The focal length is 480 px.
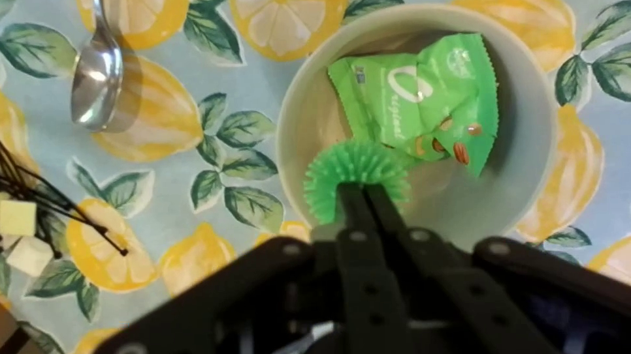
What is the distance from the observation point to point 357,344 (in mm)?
82

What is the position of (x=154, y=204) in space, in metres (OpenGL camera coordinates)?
(-0.108, -0.019, -0.315)

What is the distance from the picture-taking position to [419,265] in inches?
4.64

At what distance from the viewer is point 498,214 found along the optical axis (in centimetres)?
27.0

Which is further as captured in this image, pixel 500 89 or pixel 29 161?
pixel 29 161

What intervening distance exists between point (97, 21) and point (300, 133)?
147 millimetres

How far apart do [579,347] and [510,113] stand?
0.189m

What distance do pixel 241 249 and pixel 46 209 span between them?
0.146 meters

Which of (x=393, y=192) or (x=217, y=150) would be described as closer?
(x=393, y=192)

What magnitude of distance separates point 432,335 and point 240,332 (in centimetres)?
3.9

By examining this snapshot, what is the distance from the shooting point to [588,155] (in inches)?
12.83

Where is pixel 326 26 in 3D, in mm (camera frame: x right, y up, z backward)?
(6, 94, -297)

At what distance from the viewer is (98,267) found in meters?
0.353

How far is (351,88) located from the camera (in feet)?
0.950

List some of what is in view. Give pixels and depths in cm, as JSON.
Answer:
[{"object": "green wrapper", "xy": [400, 89], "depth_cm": 27.2}, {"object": "grey bowl", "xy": [533, 122], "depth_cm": 26.2}, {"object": "green toy", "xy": [350, 162], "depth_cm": 17.4}]

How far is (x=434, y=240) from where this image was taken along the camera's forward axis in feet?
0.427

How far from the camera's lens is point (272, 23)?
11.64 inches

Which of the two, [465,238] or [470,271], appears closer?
[470,271]
